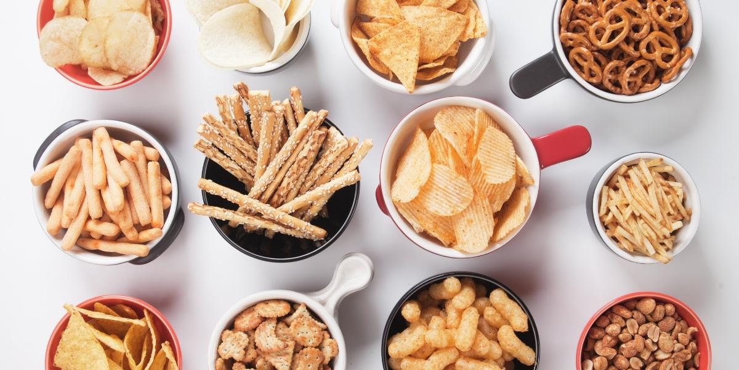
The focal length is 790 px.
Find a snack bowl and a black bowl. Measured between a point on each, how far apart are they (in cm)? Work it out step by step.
Snack bowl: pixel (521, 143), depth ≈ 68.8 cm
Black bowl: pixel (279, 241), depth ≈ 74.6 cm
Difference in the image plane ≈ 23.4 cm
Depth difference = 74.6 − 68.8 = 5.8 cm
Straight-line distance = √(difference in the image plane² + depth difference²) = √(23.4² + 5.8²) = 24.1 cm
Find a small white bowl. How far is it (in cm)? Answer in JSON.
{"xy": [125, 135], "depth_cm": 74.5}
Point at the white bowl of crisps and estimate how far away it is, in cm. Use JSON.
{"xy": [467, 174], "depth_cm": 68.4}
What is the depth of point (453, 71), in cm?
70.3
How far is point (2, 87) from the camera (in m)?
0.79
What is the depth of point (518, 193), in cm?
69.2
